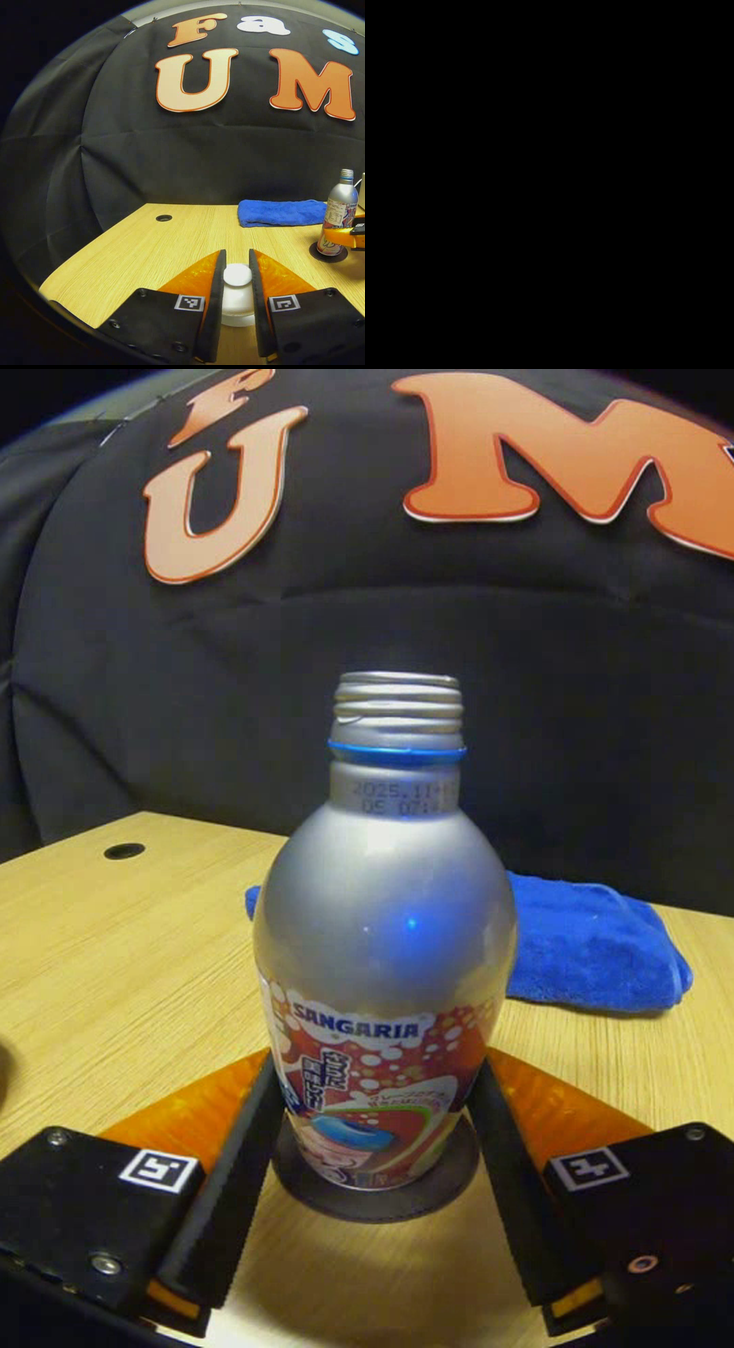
The white teacup lid located at [237, 277] or point [274, 68]: which one is nearer the camera? Reply in plain English.
the white teacup lid located at [237, 277]
What distance separates point [224, 264] from the camera? A rough figure will do. Reply in plain English.
The camera is 0.12 m from point [224, 264].
Tell me: point [292, 155] or point [103, 162], which is nearer the camera? Reply in plain English.
Point [292, 155] is nearer.
